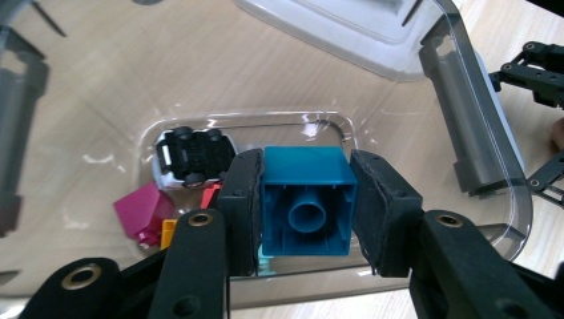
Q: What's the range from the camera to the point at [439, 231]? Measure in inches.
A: I'd estimate 2.6in.
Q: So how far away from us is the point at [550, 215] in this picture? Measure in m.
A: Maybe 0.255m.
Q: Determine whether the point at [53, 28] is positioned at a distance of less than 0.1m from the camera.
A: no
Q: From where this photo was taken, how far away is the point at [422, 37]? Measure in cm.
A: Close to 17.5cm.
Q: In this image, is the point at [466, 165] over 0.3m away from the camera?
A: no
